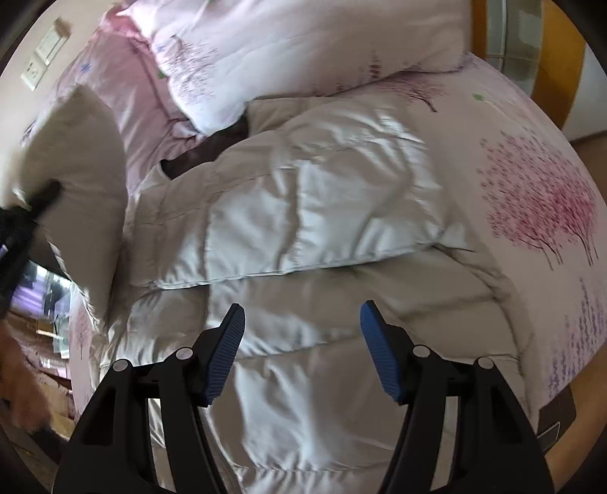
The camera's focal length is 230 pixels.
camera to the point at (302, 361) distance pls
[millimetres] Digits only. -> 134
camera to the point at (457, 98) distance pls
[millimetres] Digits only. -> 241
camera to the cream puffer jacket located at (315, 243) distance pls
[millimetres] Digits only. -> 169
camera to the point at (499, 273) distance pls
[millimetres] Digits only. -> 137
